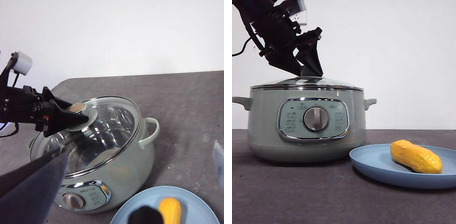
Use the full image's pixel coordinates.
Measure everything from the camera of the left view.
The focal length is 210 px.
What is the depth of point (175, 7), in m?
0.69
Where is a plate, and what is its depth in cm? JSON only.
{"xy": [201, 205], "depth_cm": 37.9}
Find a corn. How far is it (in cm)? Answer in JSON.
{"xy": [170, 211], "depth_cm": 36.1}
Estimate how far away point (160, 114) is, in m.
0.65
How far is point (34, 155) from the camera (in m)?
0.43
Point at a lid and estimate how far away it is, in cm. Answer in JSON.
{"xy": [108, 133], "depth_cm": 53.7}
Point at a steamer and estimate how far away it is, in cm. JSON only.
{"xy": [125, 170], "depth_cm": 38.7}
